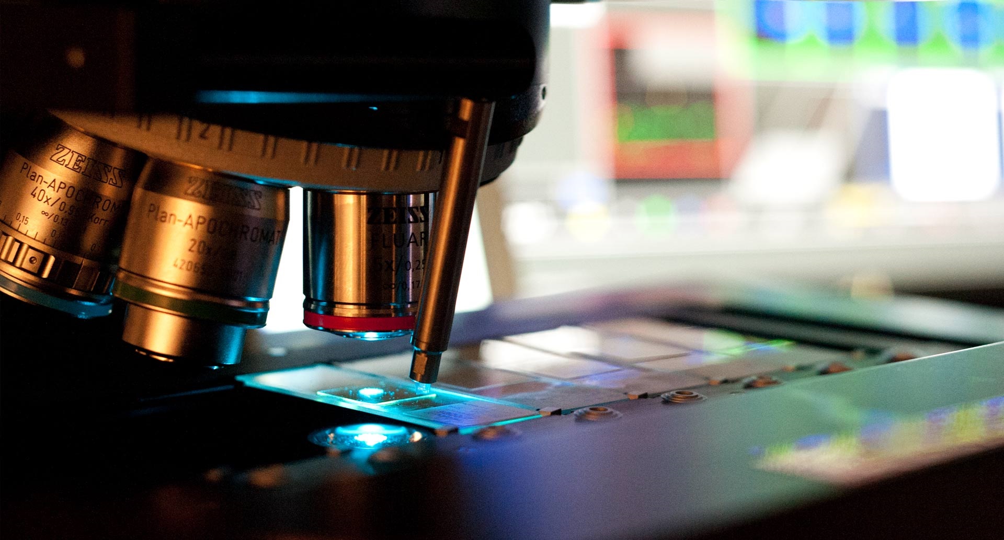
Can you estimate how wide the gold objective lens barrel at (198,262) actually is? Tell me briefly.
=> I'd put it at 0.034 m.
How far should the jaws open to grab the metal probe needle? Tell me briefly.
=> The metal probe needle: about 0.008 m.
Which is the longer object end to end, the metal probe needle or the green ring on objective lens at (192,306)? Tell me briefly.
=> the metal probe needle
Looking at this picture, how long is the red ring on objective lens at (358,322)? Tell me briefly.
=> Roughly 0.026 m at its longest.
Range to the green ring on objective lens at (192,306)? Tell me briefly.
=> Maybe 0.307 m.
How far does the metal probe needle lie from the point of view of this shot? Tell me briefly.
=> 0.299 m, roughly.
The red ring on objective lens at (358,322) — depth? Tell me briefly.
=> The camera is 0.323 m from the red ring on objective lens at (358,322).
